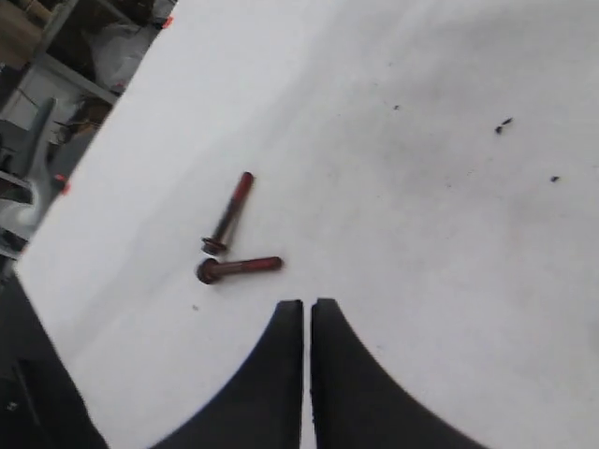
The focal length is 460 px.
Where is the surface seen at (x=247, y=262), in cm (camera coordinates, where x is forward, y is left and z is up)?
(31.9, 4.0, -4.1)

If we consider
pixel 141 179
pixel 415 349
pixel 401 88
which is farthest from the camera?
pixel 141 179

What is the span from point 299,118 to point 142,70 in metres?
0.41

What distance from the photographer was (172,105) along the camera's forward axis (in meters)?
0.55

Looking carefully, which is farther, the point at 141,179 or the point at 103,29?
the point at 103,29

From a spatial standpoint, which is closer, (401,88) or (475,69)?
(475,69)

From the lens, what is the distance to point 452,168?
9.97 inches

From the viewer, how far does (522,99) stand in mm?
244

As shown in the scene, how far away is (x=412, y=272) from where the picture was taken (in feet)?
0.79

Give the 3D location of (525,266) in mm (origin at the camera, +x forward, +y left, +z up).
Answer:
(206, -99, -28)

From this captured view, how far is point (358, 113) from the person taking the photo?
1.066ft

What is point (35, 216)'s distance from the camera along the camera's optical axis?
132.4 centimetres

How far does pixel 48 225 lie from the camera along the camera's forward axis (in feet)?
2.12

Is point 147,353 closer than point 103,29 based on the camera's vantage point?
Yes

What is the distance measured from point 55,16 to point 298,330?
231.0cm

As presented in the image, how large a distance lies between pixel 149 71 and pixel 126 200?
0.767 ft

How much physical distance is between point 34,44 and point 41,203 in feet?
3.07

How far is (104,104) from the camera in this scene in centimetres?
229.8

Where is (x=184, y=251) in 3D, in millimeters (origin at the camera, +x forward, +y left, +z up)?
(394, 103, -41)

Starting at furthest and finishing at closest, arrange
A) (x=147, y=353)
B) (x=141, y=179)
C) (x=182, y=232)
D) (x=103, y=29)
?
(x=103, y=29), (x=141, y=179), (x=182, y=232), (x=147, y=353)

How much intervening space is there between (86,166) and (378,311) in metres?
0.55

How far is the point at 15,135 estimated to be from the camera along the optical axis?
3143 millimetres

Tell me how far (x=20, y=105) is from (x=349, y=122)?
103.97 inches
